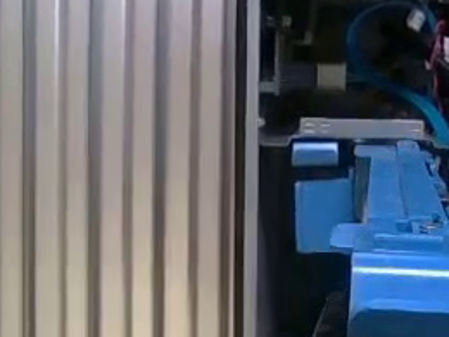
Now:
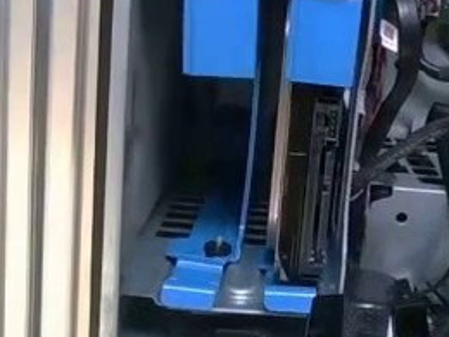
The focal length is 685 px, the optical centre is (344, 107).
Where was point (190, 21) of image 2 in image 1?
[301, 209]
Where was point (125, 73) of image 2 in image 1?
[254, 257]
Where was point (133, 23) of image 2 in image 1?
[258, 215]
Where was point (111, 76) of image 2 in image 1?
[243, 261]
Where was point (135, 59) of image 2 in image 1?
[259, 242]
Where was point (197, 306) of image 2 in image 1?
out of view
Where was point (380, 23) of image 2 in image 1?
out of view
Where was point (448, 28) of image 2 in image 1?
out of view
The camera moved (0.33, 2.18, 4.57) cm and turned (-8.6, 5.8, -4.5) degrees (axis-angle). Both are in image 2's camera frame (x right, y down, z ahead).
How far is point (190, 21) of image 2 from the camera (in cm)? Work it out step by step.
In image 1: (301, 209)
Lens distortion: small
Corrected for the turn = (301, 209) rotated by (8.6, -5.8, 4.5) degrees = (228, 100)
Disparity in y = 100 - 21 = 79 px
Pixels from centre = 100 - 107 = -7 px
Depth = (focal length * move down - pixels from centre * move ahead) / disparity = (685 * 2.18 - (-7) * 4.57) / 79 = (1493.3 - (-31.99)) / 79 = 1525.29 / 79 = 19.3 cm
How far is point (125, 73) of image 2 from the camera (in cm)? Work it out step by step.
In image 1: (254, 257)
Lens distortion: small
Corrected for the turn = (254, 257) rotated by (8.6, -5.8, 4.5) degrees = (177, 144)
Disparity in y = 144 - 73 = 71 px
Pixels from centre = 144 - 107 = 37 px
Depth = (focal length * move down - pixels from centre * move ahead) / disparity = (685 * 2.18 - 37 * 4.57) / 71 = (1493.3 - 169.09) / 71 = 1324.21 / 71 = 18.7 cm
